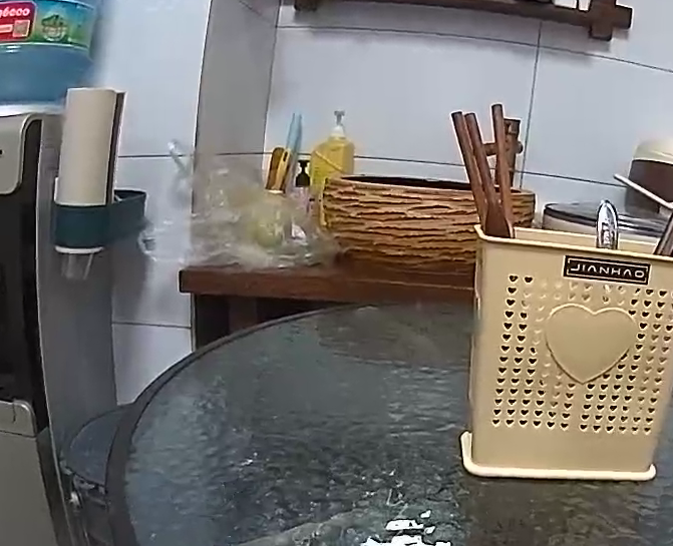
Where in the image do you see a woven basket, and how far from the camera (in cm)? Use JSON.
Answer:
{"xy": [404, 218], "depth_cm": 96.8}

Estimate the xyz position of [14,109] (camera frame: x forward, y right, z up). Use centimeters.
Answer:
(85.7, -52.2, 26.8)

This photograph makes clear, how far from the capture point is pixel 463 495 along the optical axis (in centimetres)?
35.6

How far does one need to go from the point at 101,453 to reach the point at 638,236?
90.8 centimetres

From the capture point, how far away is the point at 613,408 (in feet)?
1.170

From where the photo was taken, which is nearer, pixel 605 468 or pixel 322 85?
pixel 605 468

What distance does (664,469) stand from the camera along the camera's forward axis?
14.79 inches

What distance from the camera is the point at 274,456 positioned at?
0.409 metres

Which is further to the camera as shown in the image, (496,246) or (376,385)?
(376,385)

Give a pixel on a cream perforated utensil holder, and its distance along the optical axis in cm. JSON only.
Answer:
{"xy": [585, 359], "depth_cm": 34.8}

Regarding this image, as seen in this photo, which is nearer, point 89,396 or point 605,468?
point 605,468

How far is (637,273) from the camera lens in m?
0.332

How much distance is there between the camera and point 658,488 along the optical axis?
1.156 feet

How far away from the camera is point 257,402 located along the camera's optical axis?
1.640ft

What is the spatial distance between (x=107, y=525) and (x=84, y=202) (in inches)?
24.64

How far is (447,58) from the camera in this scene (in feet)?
4.319

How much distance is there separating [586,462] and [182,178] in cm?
85.1

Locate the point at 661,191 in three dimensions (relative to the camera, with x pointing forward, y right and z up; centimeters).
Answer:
(107.4, 61.8, 17.6)

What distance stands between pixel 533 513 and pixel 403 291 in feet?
2.048
